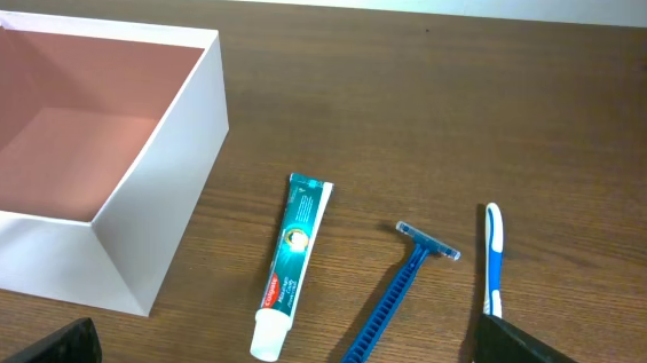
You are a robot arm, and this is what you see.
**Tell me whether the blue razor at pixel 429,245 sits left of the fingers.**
No.

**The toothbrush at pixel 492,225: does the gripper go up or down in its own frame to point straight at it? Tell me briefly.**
You'd move down.

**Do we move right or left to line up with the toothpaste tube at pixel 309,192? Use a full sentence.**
Relative to the end effector, the toothpaste tube at pixel 309,192 falls on the right.

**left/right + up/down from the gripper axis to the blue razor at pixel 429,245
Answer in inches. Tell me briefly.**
Go 4.1 in right and 2.4 in down.

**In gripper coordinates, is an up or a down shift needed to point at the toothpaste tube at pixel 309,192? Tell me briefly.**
The gripper should go down.

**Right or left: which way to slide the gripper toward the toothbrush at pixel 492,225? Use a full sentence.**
Relative to the end effector, the toothbrush at pixel 492,225 falls on the right.

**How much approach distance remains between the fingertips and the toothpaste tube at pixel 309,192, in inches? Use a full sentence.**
Depth-wise, along the approach, the toothpaste tube at pixel 309,192 lies in front of the fingers by 7.4 in.

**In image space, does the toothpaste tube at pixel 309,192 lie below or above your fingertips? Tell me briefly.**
The toothpaste tube at pixel 309,192 appears above the fingertips in the picture.

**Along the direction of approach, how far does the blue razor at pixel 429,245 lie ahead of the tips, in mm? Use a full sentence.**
Projected onto the approach axis, the distance from the fingertips to the blue razor at pixel 429,245 comes to 147 mm.

